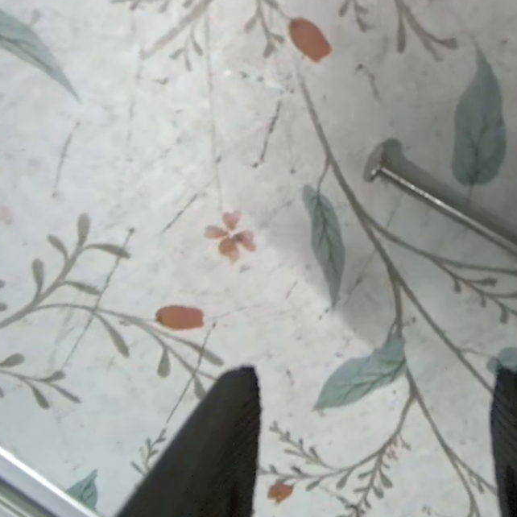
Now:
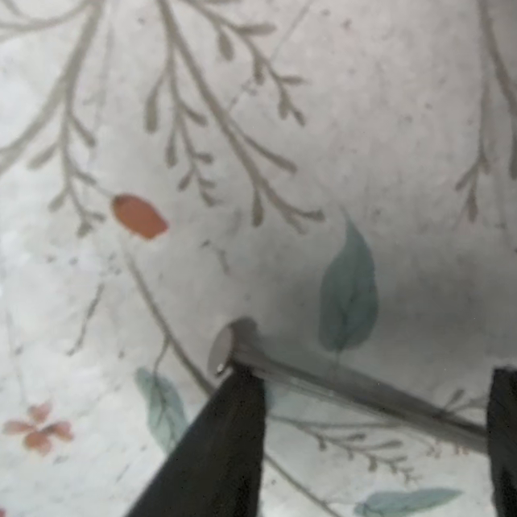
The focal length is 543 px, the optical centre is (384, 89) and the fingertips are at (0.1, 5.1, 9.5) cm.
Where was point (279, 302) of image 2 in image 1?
[418, 129]
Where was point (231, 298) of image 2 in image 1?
[379, 122]
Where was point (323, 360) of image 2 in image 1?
[457, 193]
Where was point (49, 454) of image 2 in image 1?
[237, 262]
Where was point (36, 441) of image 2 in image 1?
[228, 248]
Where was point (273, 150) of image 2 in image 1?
out of view
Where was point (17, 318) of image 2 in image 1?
[218, 129]
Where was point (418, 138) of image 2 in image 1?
out of view
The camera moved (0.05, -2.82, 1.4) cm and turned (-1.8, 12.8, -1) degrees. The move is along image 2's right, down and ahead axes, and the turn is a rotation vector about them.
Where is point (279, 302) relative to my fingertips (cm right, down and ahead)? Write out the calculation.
In image 1: (418, 129)
Lens distortion: small
With the camera's turn undone = (418, 129) rotated by (1.8, -12.8, 1) degrees = (295, 112)
Disparity in y = 112 - 302 = -190 px
Pixels from centre = 112 - 89 = 23 px
Depth = (focal length * move down - pixels from centre * move ahead) / disparity = (543 * (-2.82) - 23 * 1.4) / (-190) = (-1531.26 - 32.2) / (-190) = -1563.46 / (-190) = 8.2 cm
Right of the camera ~ -1.6 cm
Down from the camera ~ 3.0 cm
Offset = (right, down, depth) - fingertips = (-1.6, 3.0, 8.2) - (0.1, 5.1, 9.5) = (-1.7, -2.1, -1.3) cm
Would the fingertips close on that exact spot? no
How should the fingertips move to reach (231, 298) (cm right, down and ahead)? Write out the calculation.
In image 1: (379, 122)
Lens distortion: small
With the camera's turn undone = (379, 122) rotated by (1.8, -12.8, 1) degrees = (255, 104)
Disparity in y = 104 - 298 = -194 px
Pixels from centre = 104 - 89 = 15 px
Depth = (focal length * move down - pixels from centre * move ahead) / disparity = (543 * (-2.82) - 15 * 1.4) / (-194) = (-1531.26 - 21) / (-194) = -1552.26 / (-194) = 8.0 cm
Right of the camera ~ -2.3 cm
Down from the camera ~ 2.9 cm
Offset = (right, down, depth) - fingertips = (-2.3, 2.9, 8.0) - (0.1, 5.1, 9.5) = (-2.4, -2.2, -1.5) cm
Would the fingertips close on that exact spot? no
